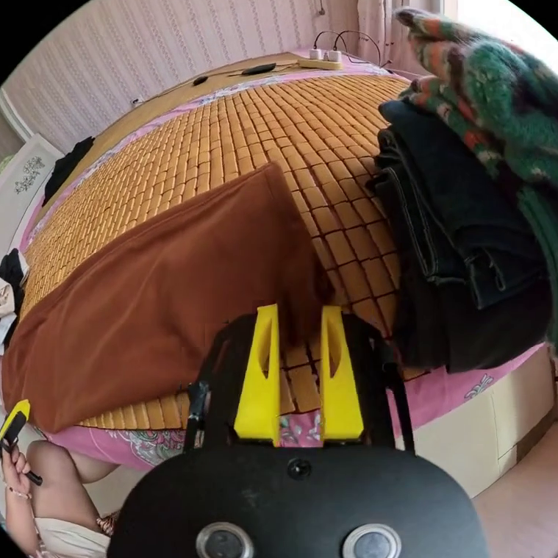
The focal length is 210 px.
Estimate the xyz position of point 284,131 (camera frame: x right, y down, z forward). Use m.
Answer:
(0.004, -0.259, 0.317)

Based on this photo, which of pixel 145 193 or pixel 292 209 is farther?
pixel 145 193

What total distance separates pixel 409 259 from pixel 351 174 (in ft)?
0.49

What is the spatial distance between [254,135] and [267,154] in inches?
3.14

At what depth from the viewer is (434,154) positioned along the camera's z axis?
0.10 metres

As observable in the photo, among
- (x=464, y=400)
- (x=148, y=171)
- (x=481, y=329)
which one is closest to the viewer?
(x=481, y=329)

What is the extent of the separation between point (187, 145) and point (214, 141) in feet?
0.23

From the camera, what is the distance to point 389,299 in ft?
0.54

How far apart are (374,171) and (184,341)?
0.29 m

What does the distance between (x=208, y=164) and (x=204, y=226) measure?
0.545ft

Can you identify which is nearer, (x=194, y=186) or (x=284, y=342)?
(x=284, y=342)

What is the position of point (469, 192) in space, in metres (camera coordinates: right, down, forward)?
(0.098, -0.051, 0.075)

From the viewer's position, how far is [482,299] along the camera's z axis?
82mm

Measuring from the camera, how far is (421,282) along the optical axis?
129 millimetres

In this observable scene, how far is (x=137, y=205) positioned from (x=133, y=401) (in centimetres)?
31.4

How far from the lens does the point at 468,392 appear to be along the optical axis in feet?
0.41

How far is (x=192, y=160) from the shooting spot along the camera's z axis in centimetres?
33.4

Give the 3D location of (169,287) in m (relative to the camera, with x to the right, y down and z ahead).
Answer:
(-0.116, 0.006, 0.202)

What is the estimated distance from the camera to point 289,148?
285 millimetres

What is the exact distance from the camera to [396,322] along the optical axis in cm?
15.1

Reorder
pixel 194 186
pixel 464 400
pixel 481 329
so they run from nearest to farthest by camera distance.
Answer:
pixel 481 329 → pixel 464 400 → pixel 194 186

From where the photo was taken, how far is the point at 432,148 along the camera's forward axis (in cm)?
9.6
